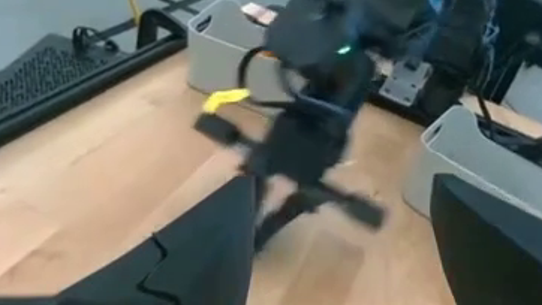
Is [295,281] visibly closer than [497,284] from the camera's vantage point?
No

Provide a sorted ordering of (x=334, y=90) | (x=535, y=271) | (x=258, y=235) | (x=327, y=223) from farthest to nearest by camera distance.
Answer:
(x=327, y=223)
(x=258, y=235)
(x=334, y=90)
(x=535, y=271)

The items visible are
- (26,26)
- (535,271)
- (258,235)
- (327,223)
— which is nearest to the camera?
(535,271)

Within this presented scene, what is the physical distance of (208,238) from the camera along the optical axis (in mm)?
76

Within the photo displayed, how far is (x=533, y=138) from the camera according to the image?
67.2 centimetres

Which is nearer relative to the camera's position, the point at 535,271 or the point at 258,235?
the point at 535,271

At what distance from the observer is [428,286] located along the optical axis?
0.46m

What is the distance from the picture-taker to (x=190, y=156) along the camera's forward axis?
52.8 centimetres

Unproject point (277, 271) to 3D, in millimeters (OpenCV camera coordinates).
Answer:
(7, 103, 432)

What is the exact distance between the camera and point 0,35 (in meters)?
2.24

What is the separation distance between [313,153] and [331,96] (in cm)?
4.8

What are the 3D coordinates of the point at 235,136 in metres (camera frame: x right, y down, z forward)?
(-0.030, -0.014, 0.426)

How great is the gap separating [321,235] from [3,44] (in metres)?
2.19

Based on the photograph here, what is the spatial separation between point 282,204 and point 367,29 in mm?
163

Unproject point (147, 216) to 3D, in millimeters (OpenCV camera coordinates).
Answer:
(-110, 56, 450)

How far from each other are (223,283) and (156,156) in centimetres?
45.0

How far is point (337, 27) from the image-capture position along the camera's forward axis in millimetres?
347

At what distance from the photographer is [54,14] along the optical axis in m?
2.50

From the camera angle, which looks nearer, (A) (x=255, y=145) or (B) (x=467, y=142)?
(A) (x=255, y=145)

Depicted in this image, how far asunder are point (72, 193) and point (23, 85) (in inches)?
26.62

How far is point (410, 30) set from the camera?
0.39 m

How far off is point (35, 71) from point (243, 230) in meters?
1.11

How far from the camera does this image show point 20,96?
0.99 m
